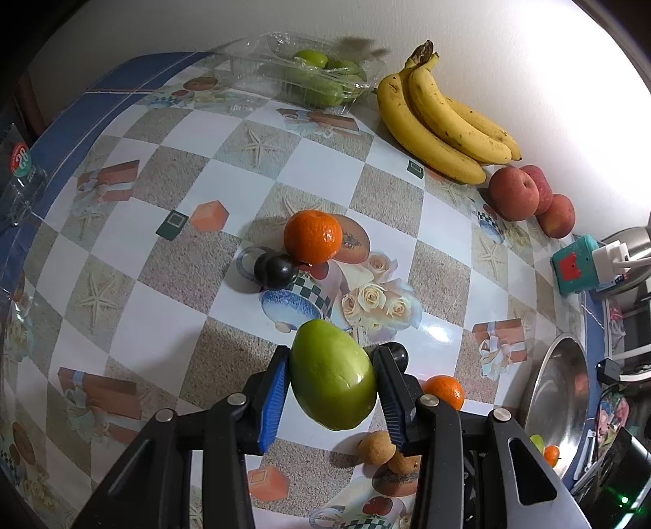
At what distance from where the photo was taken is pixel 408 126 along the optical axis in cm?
22.4

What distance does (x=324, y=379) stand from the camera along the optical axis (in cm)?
9.3

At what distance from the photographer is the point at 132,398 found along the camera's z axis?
0.123 metres

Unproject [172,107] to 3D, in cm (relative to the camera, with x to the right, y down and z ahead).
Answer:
(-18.4, -21.0, 19.3)

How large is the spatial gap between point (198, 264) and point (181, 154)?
11.9cm

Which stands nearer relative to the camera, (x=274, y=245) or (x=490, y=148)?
(x=274, y=245)

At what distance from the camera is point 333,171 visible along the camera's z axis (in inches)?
8.36

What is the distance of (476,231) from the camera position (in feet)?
0.784

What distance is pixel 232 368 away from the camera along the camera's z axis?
0.150 metres

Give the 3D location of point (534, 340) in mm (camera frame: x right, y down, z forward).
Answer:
(252, 67, 225)

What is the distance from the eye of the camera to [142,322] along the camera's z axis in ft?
0.462

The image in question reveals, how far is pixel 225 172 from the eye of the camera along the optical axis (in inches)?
7.38

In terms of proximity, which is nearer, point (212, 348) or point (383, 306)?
point (212, 348)

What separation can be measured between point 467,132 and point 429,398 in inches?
10.81

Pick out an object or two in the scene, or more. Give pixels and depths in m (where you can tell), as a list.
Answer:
- dark plum (276, 269): 0.153 m
- orange mandarin (312, 236): 0.156 m
- clear plastic tray (301, 81)
- steel bowl (558, 391)
- green fruit (333, 377): 0.093 m
- checked tablecloth (163, 326): 0.145 m

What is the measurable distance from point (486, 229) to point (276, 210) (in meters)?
0.232

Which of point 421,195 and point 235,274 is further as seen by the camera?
point 421,195

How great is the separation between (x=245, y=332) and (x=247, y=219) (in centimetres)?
8.6
